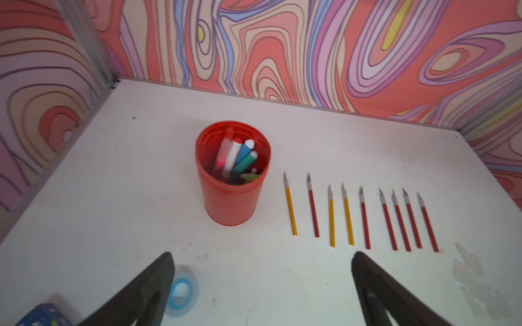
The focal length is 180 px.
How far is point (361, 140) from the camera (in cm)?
53.2
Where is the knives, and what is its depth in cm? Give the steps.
Pixel: (365, 222)
Opposite edges: (360, 187), (368, 249)
Size in the image = sqrt((368 - 360)^2 + (249 - 187)^2) = 63 px
Physical size ≈ 13.0 cm
Depth = focal length * physical size / size in the image = 180 * 13.0 / 63 = 37.1 cm
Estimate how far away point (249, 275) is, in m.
0.302
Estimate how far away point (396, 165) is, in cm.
50.2
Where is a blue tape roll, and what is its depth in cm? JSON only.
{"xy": [180, 292], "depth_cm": 27.1}
